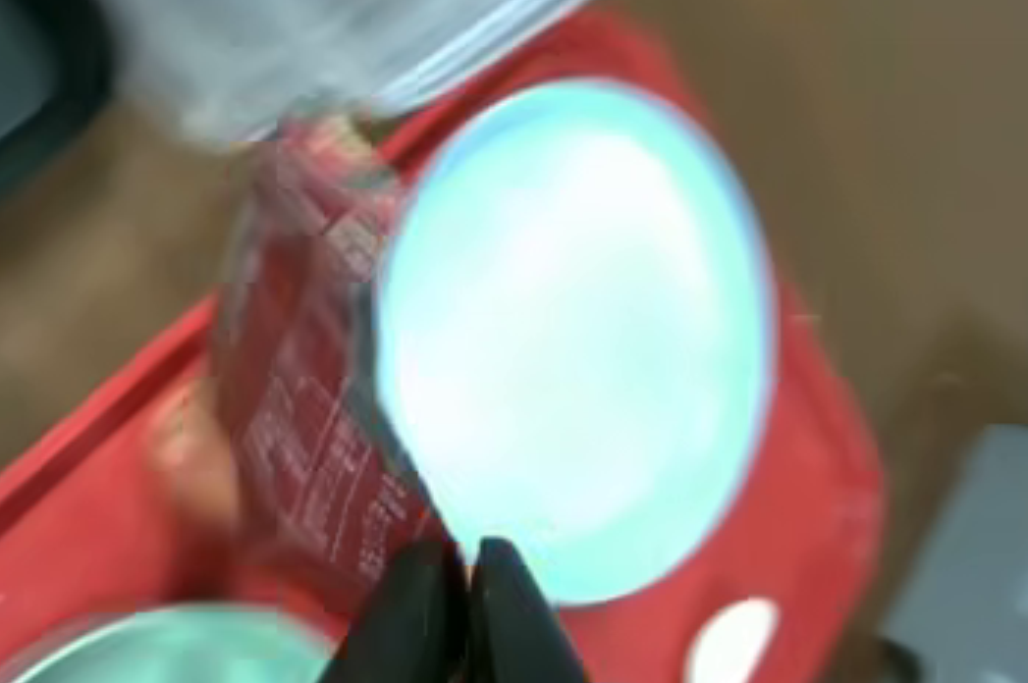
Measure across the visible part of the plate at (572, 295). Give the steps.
Real size ≈ 18.1 cm
Edge pixels: (475, 123), (690, 552)
Size in pixels = sqrt((690 - 475)^2 + (552 - 123)^2) = 480 px
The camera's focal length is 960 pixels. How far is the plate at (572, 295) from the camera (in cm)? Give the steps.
Distance from the camera = focal length * real size / size in pixels = 960 * 18.1 / 480 = 36.2 cm
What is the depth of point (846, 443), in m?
0.44
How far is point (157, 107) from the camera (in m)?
0.28
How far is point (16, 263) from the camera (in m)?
0.25
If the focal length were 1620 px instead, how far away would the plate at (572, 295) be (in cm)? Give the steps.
Distance from the camera = focal length * real size / size in pixels = 1620 * 18.1 / 480 = 61.1 cm
